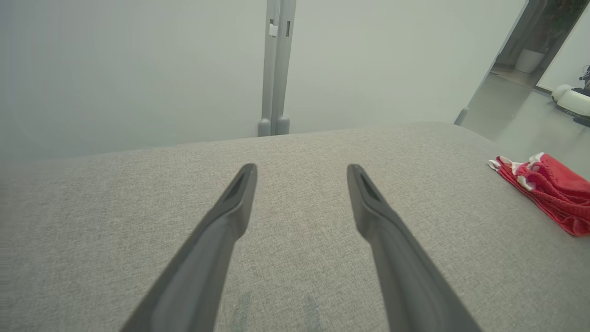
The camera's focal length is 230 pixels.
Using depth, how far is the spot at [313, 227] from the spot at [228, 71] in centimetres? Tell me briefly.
Estimated: 44.6 cm.
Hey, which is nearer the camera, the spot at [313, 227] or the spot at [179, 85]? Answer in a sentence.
That's the spot at [313, 227].
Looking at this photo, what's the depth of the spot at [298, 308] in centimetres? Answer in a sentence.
The depth is 15.8 cm.
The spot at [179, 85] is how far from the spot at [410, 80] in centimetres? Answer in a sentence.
They're about 73.0 cm apart.
